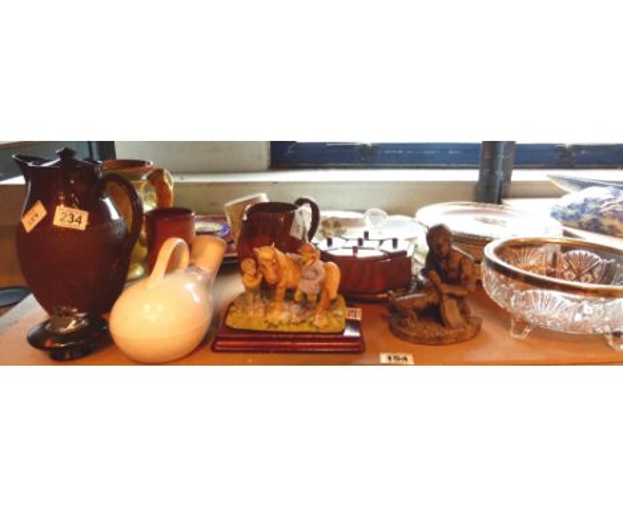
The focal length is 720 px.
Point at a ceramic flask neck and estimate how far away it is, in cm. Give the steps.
Position in the image: (207, 257)
Opposite edges: (205, 283), (209, 236)
Span in the image = sqrt((209 - 205)**2 + (283 - 236)**2) = 47 px
Actual span ~ 6.4 cm
Depth = focal length * actual span / span in the image = 720 * 6.4 / 47 = 98.0 cm
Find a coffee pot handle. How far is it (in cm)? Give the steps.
Position in the image: (133, 206)
Opposite edges: (117, 174), (128, 258)
Span in the image = sqrt((128 - 117)**2 + (258 - 174)**2) = 85 px
Actual span ~ 10.4 cm
Depth = focal length * actual span / span in the image = 720 * 10.4 / 85 = 88.1 cm
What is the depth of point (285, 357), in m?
0.842
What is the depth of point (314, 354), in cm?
84.6
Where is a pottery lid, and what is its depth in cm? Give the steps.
Position in the image: (67, 160)
Opposite edges: (37, 164), (96, 164)
Span in the image = 96 - 37 = 59 px
Actual span ~ 7.1 cm
Depth = focal length * actual span / span in the image = 720 * 7.1 / 59 = 86.6 cm
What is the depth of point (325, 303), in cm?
87.7
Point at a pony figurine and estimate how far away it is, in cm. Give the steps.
Position in the image: (293, 275)
Opposite edges: (256, 258), (337, 293)
Span in the image = sqrt((337 - 256)**2 + (293 - 258)**2) = 88 px
Actual span ~ 10.7 cm
Depth = focal length * actual span / span in the image = 720 * 10.7 / 88 = 87.5 cm
